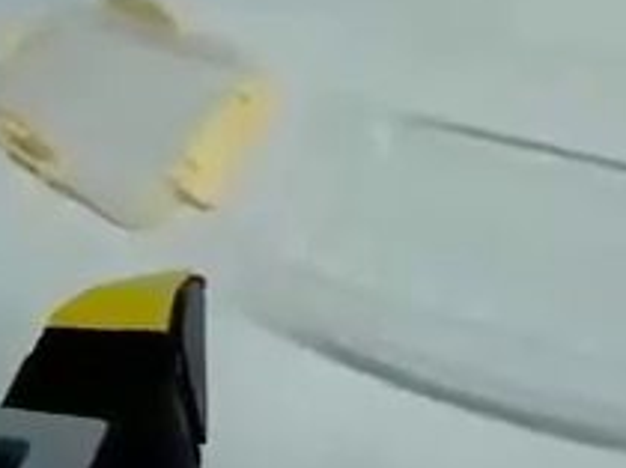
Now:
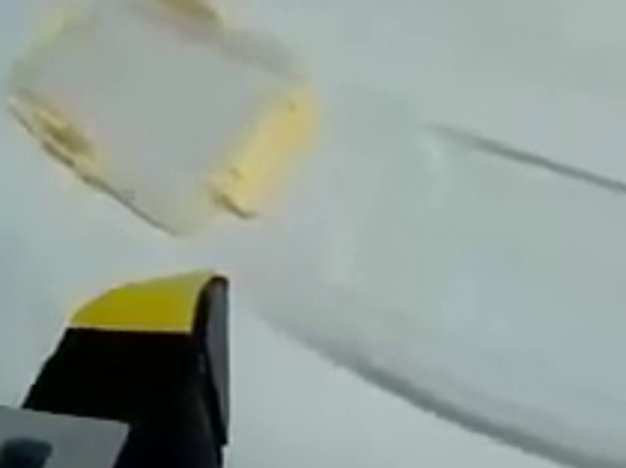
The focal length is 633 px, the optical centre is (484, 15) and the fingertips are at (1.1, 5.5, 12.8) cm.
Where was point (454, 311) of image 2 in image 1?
[420, 289]
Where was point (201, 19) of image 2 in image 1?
[156, 23]
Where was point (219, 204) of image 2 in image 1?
[179, 198]
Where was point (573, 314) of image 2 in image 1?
[540, 284]
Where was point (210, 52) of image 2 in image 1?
[165, 54]
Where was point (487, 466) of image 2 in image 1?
[468, 440]
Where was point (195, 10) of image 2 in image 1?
[150, 15]
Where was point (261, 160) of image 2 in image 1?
[216, 152]
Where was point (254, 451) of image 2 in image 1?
[233, 442]
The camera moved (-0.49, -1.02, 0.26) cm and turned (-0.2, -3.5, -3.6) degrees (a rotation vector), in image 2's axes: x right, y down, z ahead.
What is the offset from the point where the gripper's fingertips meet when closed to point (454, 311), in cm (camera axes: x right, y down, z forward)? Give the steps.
Match in image 1: (420, 289)
Lens distortion: too large to triangulate
Depth by eye ~ 20.4 cm
Right of the camera ~ -1.0 cm
Down from the camera ~ 10.4 cm
Offset = (right, down, depth) - fingertips = (-1.0, 10.4, 20.4) - (1.1, 5.5, 12.8) = (-2.1, 4.9, 7.6) cm
Between the fingers? no
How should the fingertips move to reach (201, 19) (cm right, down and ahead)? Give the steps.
Match in image 1: (156, 23)
Lens distortion: too large to triangulate
Depth by eye ~ 32.7 cm
Right of the camera ~ -15.7 cm
Down from the camera ~ 0.2 cm
Offset = (right, down, depth) - fingertips = (-15.7, 0.2, 32.7) - (1.1, 5.5, 12.8) = (-16.8, -5.3, 19.9) cm
Between the fingers? no
